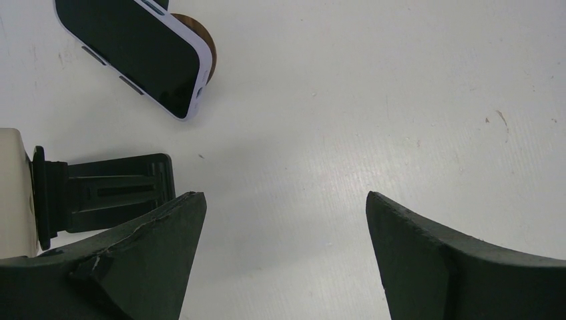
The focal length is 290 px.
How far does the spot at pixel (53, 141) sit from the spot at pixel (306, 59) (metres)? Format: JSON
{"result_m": 0.285}
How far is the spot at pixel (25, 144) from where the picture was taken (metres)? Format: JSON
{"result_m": 0.306}
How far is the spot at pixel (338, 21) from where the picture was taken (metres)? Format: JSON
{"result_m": 0.313}
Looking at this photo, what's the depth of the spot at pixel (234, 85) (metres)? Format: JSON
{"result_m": 0.309}
